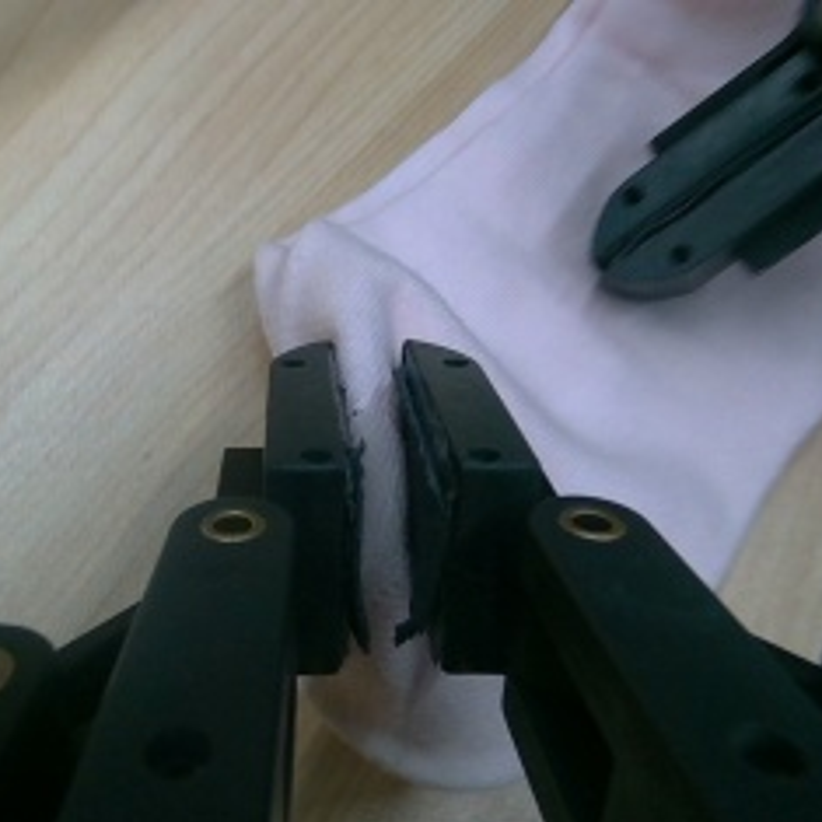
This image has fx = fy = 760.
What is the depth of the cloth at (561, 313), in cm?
13.2
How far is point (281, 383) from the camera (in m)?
0.095
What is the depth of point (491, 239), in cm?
13.2
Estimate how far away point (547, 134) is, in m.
0.150
